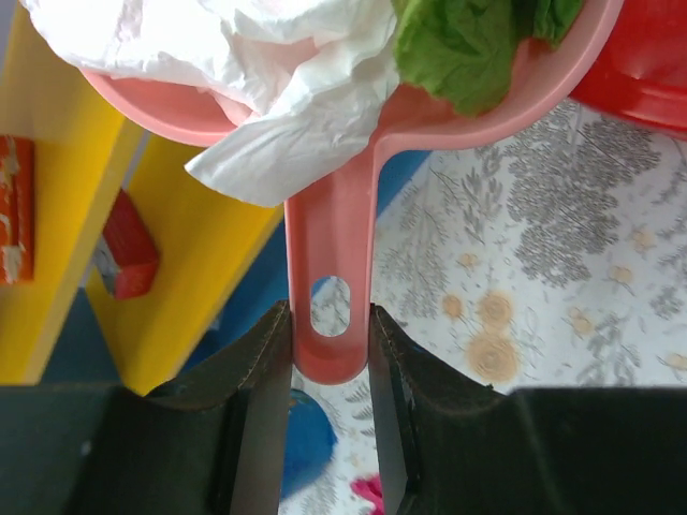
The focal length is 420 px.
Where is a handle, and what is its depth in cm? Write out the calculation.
Location: (330, 217)
Endpoints: (287, 261), (372, 266)
Size in pixels = sqrt((372 - 287)^2 + (266 - 261)^2) = 85 px
Actual size ≈ 2.5 cm
Depth = focal length * actual size / size in pixels = 420 * 2.5 / 85 = 12.4 cm
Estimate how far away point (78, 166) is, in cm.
24.0
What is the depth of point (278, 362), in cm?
9.1
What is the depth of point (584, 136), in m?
0.323
